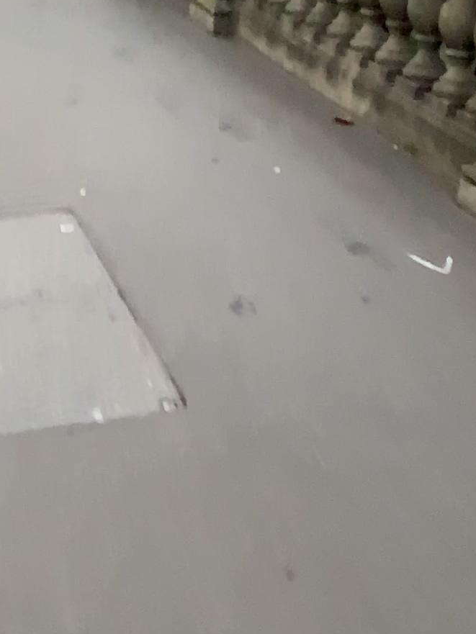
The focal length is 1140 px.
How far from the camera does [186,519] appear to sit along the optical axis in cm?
228

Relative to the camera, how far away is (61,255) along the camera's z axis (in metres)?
3.48

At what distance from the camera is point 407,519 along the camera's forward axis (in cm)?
230

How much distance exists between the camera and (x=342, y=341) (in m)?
2.99

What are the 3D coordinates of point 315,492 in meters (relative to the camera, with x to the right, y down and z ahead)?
(0.16, 0.37, 2.38)

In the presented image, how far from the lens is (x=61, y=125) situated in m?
4.58

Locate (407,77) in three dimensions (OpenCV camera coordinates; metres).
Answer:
(0.68, -0.97, 4.61)

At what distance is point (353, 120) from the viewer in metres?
4.75

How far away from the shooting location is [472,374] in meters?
2.85

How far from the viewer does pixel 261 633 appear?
6.52 feet

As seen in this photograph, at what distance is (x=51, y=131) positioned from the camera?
14.8 ft
